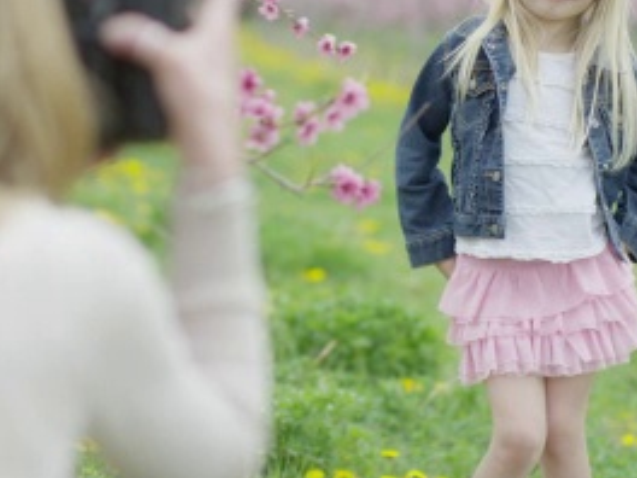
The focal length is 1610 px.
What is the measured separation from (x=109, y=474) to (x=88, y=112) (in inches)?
99.5

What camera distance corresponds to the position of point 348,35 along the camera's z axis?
36.7m

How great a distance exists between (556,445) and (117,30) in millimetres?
2109

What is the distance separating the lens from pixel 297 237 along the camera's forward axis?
26.7 feet

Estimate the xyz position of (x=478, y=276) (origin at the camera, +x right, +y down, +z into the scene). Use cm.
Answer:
(35, 8, 356)

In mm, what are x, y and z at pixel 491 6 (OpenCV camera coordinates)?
(388, -524, 3623)

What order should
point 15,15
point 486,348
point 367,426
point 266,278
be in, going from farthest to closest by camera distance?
point 266,278 → point 367,426 → point 486,348 → point 15,15

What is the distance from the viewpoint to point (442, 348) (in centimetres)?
619

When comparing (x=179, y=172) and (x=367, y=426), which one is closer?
(x=179, y=172)

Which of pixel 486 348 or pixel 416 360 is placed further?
pixel 416 360

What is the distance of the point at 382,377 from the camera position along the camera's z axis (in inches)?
221

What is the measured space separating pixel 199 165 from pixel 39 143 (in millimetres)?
202

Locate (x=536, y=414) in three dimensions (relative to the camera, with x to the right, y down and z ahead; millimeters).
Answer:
(465, 372, 3459)

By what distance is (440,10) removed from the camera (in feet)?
96.6

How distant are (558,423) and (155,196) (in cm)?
616

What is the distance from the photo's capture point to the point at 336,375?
17.6 feet

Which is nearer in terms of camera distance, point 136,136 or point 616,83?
point 136,136

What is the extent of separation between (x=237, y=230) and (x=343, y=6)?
3371 cm

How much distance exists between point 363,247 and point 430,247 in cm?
522

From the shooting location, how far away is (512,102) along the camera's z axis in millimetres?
3526

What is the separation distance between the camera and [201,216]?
163 centimetres

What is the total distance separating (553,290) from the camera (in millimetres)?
3527

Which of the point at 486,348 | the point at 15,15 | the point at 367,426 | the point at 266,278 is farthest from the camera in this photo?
the point at 266,278
